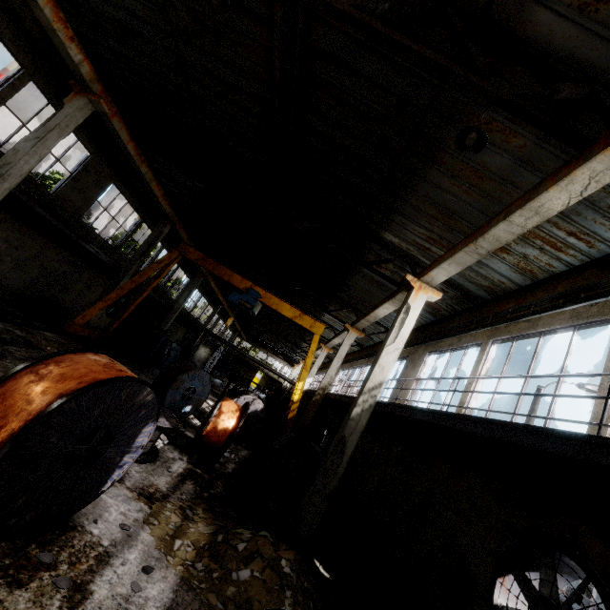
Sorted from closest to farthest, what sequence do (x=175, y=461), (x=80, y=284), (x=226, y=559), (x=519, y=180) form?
1. (x=226, y=559)
2. (x=519, y=180)
3. (x=175, y=461)
4. (x=80, y=284)

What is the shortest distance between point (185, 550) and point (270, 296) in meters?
12.8

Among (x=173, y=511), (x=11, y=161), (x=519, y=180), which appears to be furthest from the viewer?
(x=11, y=161)

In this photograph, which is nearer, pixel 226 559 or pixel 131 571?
pixel 131 571

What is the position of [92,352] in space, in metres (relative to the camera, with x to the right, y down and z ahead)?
(-3.04, 0.68, 4.38)

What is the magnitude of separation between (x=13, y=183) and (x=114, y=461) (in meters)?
9.60

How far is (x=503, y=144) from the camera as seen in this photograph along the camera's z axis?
21.2ft

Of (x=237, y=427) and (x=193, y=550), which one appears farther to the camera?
(x=237, y=427)

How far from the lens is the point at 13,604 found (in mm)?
2896

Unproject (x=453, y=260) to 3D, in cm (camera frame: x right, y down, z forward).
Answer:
(375, -112, 772)

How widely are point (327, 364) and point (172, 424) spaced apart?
1395 inches

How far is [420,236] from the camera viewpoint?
10375 mm

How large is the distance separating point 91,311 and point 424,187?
15.2 m

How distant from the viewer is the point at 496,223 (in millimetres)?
6180

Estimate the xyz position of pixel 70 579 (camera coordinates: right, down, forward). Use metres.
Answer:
(-2.65, 3.09, 3.44)

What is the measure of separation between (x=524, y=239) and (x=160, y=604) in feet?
34.3

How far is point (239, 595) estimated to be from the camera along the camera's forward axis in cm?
449

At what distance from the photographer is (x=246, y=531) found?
563 cm

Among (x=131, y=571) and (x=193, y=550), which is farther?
(x=193, y=550)

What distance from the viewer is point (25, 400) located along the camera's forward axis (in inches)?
133

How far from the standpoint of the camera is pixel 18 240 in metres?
13.3

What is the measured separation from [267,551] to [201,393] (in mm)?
7787

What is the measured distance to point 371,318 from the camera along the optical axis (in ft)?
47.3
